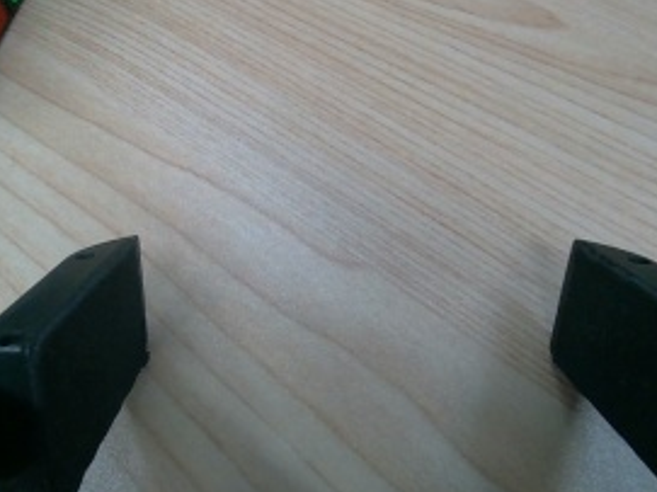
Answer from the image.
Along the camera's viewing axis, the surface at [8, 197] is 0.113 meters out.
Going straight from the surface at [473, 374] to the surface at [241, 71] covers 0.091 meters.
Checking the surface at [134, 107] against the surface at [384, 485], the farther from the camera turns out to be the surface at [134, 107].
As the crow flies, the surface at [134, 107] to the surface at [486, 209] is 0.086 meters.
Straight-line distance, the surface at [8, 197] to the surface at [323, 61]: 0.083 meters.
The distance between the camera and the surface at [473, 374] comes out to 0.100 meters.
The picture puts the surface at [486, 209] at a depth of 0.117 meters.
Measured from the camera, the surface at [241, 71] is 0.134 meters away.
